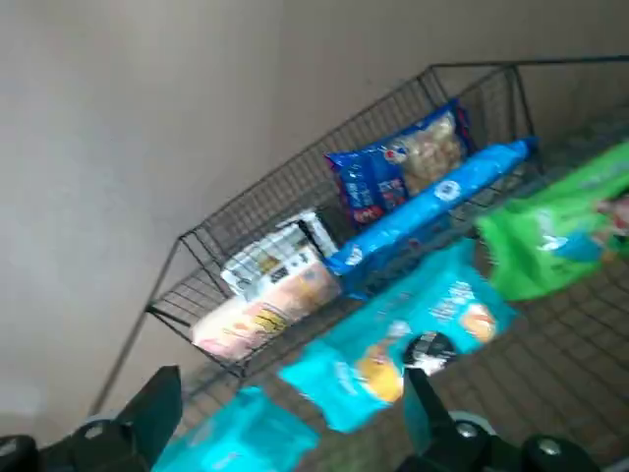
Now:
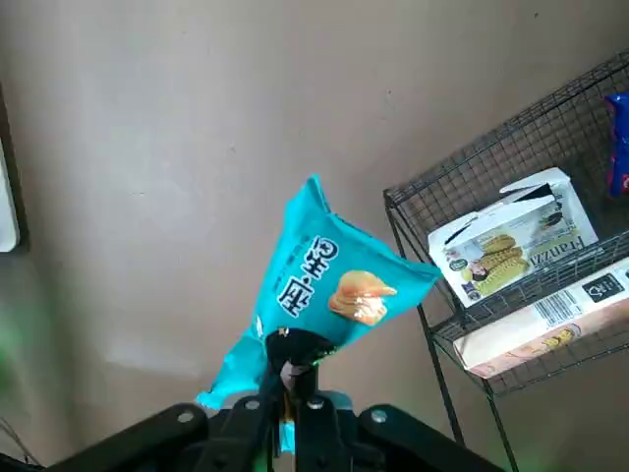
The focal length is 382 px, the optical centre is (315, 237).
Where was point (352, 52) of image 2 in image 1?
[160, 123]
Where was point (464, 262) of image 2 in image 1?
[247, 280]
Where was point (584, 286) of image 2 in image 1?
[270, 275]
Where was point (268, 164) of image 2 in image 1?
[100, 208]
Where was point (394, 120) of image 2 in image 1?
[196, 173]
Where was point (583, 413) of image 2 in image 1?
[382, 419]
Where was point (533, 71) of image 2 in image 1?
[289, 139]
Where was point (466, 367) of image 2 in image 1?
[195, 343]
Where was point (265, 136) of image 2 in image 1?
[96, 185]
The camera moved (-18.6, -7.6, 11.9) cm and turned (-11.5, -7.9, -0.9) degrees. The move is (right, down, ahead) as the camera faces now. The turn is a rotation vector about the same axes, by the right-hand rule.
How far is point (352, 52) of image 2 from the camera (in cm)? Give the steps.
Same point in image 1: (160, 123)
Lens distortion: small
With the camera's turn undone = (160, 123) rotated by (11.5, 7.9, 0.9) degrees = (211, 38)
Shift in x = 211 − 352 = -141 px
Pixels from centre = 211 − 315 = -104 px
Depth = (focal length × move right − pixels from centre × move ahead) / shift = (382 × (-18.6) − (-104) × 11.9) / (-141) = (-7105.2 − (-1237.6)) / (-141) = -5867.6 / (-141) = 41.6 cm
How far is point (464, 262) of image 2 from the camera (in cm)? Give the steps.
Same point in image 1: (247, 280)
Lens distortion: small
With the camera's turn undone = (247, 280) rotated by (11.5, 7.9, 0.9) degrees = (301, 202)
Shift in x = 301 − 464 = -163 px
Pixels from centre = 301 − 315 = -14 px
Depth = (focal length × move right − pixels from centre × move ahead) / shift = (382 × (-18.6) − (-14) × 11.9) / (-163) = (-7105.2 − (-166.6)) / (-163) = -6938.6 / (-163) = 42.6 cm
